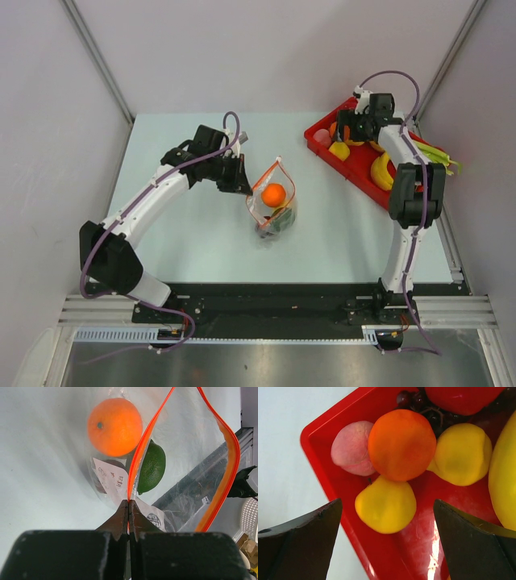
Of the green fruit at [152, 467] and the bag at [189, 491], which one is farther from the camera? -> the bag
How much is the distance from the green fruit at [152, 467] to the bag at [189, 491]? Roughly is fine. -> 29 cm
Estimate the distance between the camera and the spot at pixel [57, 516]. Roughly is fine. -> 30 cm
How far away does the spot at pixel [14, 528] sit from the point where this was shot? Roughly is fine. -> 26 cm
